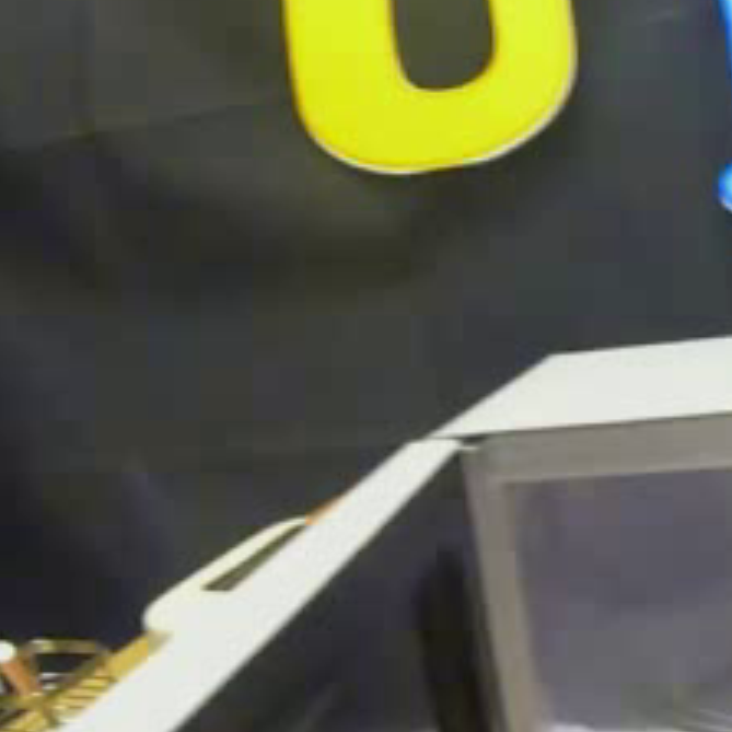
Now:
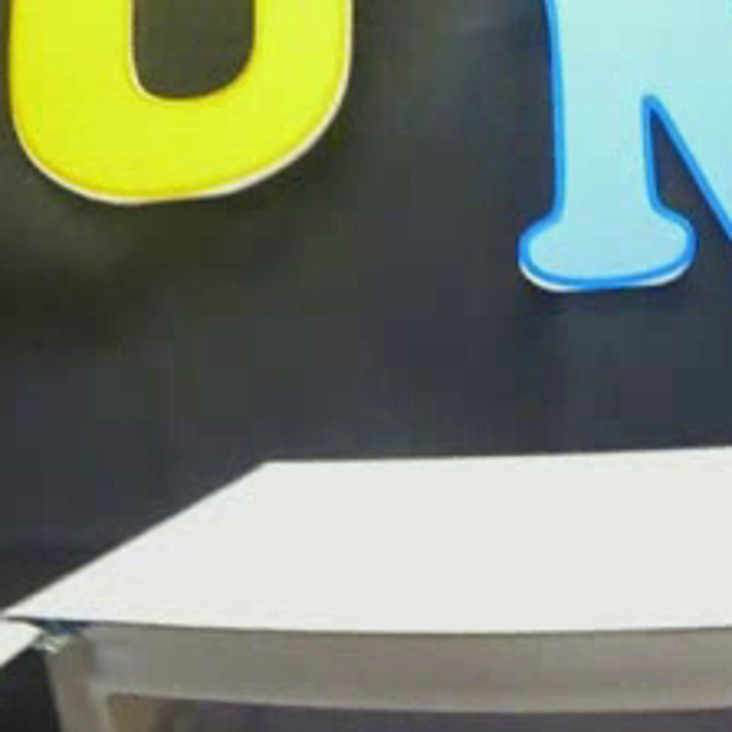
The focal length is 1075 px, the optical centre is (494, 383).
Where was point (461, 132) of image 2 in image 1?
[665, 100]
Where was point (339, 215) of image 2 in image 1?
[577, 171]
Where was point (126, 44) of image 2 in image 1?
[389, 48]
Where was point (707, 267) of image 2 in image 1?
out of view
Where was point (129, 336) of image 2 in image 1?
[421, 279]
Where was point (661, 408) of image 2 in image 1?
out of view
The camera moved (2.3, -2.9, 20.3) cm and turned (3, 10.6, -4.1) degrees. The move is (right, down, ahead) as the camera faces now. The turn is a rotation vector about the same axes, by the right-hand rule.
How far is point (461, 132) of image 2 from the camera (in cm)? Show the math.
Same point in image 1: (665, 100)
Lens distortion: too large to triangulate
Depth ~ 69.8 cm
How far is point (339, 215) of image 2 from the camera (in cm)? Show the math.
Same point in image 1: (577, 171)
Lens distortion: too large to triangulate
Depth ~ 71.0 cm
